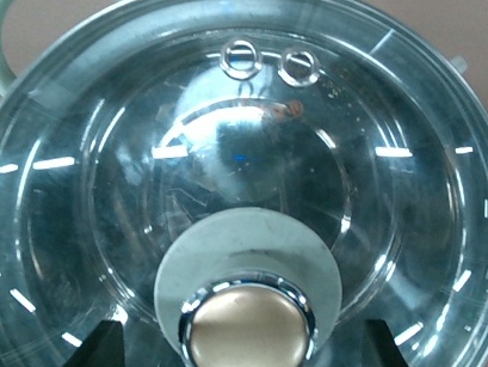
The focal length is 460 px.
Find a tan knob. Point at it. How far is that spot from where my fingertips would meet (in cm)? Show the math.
Where the fingertips would meet: at (243, 334), depth ≈ 16.4 cm
Tan knob: at (247, 336), depth ≈ 14.9 cm
Forward = object depth − fingertip depth = 14.9 − 16.4 = -1.5 cm
Right of the fingertips ≈ 0.2 cm
Down from the fingertips ≈ -0.5 cm
Distance = √(forward² + right² + down²) = √((-1.5)² + 0.2² + (-0.5)²) = 1.6 cm
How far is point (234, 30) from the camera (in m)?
0.199
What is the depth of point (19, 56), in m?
0.309
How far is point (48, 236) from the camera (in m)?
0.222
